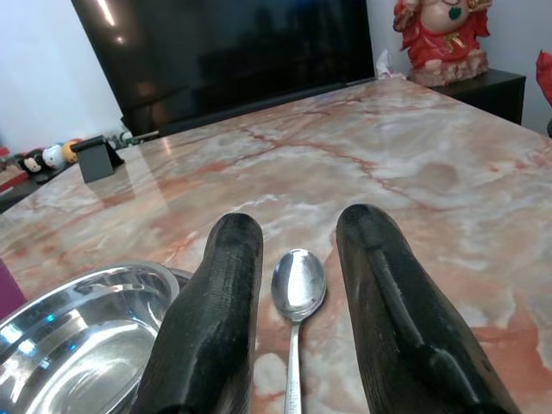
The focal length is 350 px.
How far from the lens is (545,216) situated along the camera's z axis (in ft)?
0.864

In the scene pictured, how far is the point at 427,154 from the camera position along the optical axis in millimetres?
407

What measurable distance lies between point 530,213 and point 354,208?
9.63 inches

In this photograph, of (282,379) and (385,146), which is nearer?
(282,379)

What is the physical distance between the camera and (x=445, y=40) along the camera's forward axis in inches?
47.10

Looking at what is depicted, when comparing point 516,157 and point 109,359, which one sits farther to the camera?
point 516,157

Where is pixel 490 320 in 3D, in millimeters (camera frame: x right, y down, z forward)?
(125, 66, 201)

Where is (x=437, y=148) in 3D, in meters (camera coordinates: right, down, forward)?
(0.193, -0.070, 0.414)

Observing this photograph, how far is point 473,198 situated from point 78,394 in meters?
0.338

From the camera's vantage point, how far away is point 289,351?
0.217 meters

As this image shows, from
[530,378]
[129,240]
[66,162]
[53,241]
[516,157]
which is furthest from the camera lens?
[66,162]

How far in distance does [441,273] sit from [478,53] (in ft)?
4.162

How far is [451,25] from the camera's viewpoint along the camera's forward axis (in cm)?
116.2

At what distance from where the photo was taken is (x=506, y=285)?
0.717 ft

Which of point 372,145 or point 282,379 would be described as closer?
point 282,379

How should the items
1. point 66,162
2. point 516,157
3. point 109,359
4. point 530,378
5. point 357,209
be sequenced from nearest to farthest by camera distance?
point 357,209 → point 530,378 → point 109,359 → point 516,157 → point 66,162

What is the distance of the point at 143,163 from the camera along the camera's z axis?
72.1 centimetres

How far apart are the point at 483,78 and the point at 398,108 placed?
807mm

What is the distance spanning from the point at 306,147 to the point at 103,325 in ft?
1.231

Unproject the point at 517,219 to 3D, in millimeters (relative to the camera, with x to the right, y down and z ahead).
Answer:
(189, 10, 269)

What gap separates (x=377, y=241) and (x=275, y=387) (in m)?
0.152

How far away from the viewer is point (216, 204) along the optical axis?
0.437 metres

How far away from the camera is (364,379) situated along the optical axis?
0.084 metres
